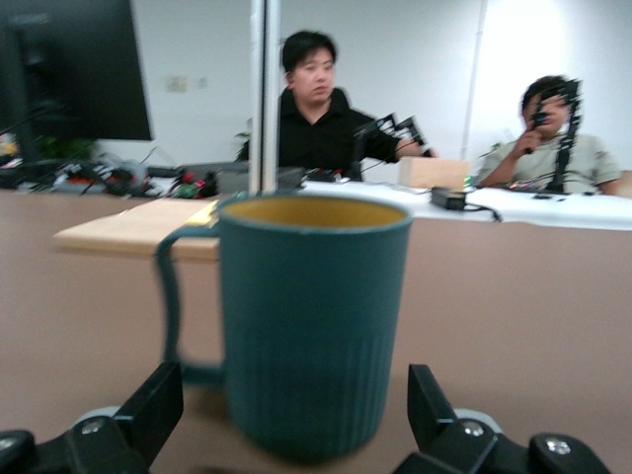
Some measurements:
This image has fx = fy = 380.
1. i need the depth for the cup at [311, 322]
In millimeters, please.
135 mm or so.
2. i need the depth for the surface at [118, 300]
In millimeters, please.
286 mm or so.
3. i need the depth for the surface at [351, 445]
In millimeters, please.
158 mm or so.
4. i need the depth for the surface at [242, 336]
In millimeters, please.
146 mm or so.
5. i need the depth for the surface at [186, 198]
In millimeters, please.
756 mm or so.
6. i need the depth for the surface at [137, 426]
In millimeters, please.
115 mm or so.
